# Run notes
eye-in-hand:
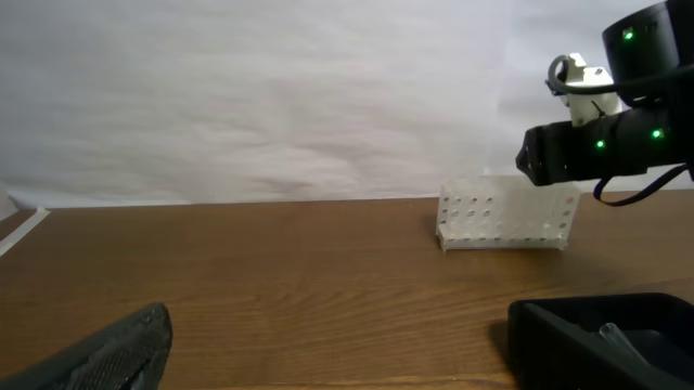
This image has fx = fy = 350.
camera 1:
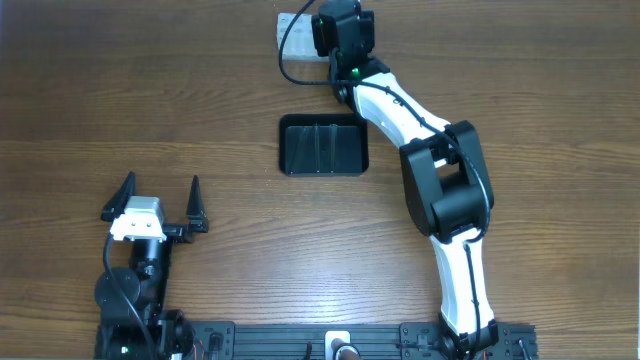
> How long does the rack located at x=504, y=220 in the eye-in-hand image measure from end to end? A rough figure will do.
19 centimetres
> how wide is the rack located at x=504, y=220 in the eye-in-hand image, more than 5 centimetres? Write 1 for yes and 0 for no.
1
